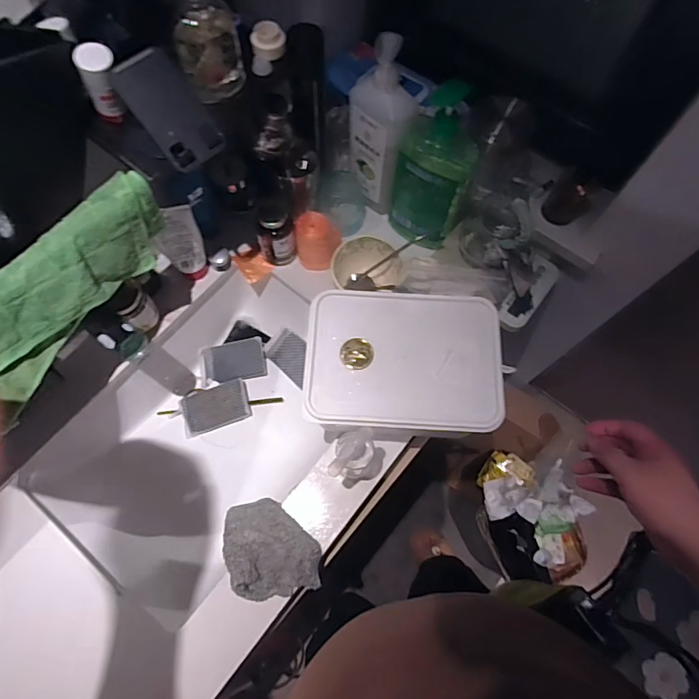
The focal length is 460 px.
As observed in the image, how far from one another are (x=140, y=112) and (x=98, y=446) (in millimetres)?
548

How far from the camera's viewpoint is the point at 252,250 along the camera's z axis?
80.2 centimetres

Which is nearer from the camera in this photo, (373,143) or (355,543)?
(373,143)

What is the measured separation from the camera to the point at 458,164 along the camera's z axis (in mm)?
646

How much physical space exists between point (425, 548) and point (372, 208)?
0.994 meters

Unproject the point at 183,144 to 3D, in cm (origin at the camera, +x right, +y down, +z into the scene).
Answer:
(-18.0, -22.2, 49.8)

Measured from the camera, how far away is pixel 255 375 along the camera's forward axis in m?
0.854

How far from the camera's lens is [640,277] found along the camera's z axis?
2.316 ft

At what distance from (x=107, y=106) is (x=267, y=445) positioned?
0.542 m

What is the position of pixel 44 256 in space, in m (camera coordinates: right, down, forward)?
(-0.325, -0.099, 0.491)

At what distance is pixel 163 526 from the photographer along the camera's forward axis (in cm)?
74.7

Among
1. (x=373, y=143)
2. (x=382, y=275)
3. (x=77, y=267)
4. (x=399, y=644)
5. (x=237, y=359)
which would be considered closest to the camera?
(x=399, y=644)

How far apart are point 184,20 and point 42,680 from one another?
0.790 meters

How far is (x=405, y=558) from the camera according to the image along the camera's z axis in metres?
1.339

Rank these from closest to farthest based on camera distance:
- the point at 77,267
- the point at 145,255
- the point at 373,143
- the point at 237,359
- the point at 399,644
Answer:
the point at 399,644
the point at 77,267
the point at 145,255
the point at 373,143
the point at 237,359

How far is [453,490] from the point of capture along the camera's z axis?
1.363 meters

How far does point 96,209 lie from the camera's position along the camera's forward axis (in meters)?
0.512

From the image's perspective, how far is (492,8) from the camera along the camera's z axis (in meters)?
0.702

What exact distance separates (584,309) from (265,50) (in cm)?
67.7

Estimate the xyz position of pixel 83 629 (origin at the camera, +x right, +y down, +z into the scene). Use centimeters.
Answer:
(-34.4, 36.2, 59.5)

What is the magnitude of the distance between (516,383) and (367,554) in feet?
2.114

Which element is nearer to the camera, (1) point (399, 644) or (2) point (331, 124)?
(1) point (399, 644)

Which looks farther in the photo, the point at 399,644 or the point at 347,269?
the point at 347,269
